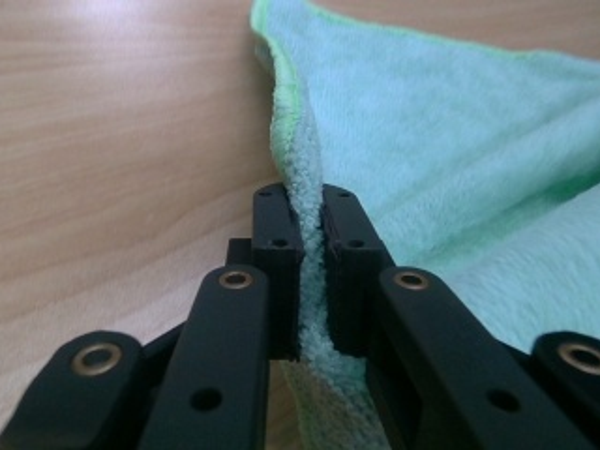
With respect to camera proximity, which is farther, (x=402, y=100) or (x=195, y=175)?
(x=402, y=100)

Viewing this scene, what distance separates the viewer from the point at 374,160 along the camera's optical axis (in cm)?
16.7

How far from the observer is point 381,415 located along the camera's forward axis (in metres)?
0.074

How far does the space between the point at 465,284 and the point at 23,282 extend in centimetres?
13.3

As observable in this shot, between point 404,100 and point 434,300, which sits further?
point 404,100

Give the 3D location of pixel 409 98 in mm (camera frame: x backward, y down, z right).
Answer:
(-194, -59, 51)

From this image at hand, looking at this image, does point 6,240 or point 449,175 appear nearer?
point 6,240

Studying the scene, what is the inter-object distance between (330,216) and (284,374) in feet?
0.135

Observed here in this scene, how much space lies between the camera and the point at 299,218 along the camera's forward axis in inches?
4.06

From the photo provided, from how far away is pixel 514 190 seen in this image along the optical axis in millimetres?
171

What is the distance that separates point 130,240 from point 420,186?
110mm

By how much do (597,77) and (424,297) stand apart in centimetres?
25.0

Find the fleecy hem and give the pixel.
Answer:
(310, 244)

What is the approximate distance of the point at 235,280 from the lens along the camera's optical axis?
0.078 meters

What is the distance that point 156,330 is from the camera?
11.3 centimetres

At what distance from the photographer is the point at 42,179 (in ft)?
0.428

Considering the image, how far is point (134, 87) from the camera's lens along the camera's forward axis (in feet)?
0.535

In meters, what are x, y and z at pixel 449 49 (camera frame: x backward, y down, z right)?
(-0.225, -0.095, 0.080)
